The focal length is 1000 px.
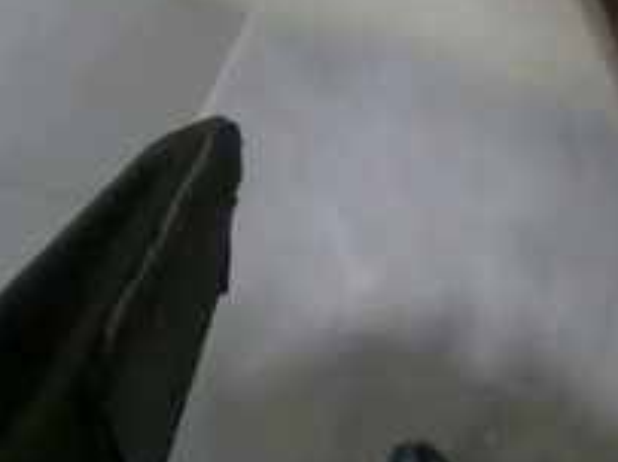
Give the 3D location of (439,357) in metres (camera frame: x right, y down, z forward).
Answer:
(0.116, 0.110, 0.869)

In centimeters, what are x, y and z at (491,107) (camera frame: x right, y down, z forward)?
(16.4, -11.0, 87.7)

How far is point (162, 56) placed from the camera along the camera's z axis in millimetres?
932

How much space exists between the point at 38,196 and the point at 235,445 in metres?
0.280

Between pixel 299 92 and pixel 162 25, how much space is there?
13.8 cm

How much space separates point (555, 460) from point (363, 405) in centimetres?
18.0

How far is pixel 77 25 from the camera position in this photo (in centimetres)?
84.2

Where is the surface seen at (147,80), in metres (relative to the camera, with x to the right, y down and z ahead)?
(-0.135, -0.134, 0.927)

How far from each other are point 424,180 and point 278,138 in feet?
0.520

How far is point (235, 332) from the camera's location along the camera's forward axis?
973 mm

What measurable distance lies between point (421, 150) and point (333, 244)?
11.9 cm

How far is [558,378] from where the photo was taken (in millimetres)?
813

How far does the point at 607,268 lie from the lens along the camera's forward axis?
0.804m

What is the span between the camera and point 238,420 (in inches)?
37.72

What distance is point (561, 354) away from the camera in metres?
0.815

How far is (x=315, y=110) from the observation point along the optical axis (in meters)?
0.960

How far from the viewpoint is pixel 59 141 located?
87.7 centimetres
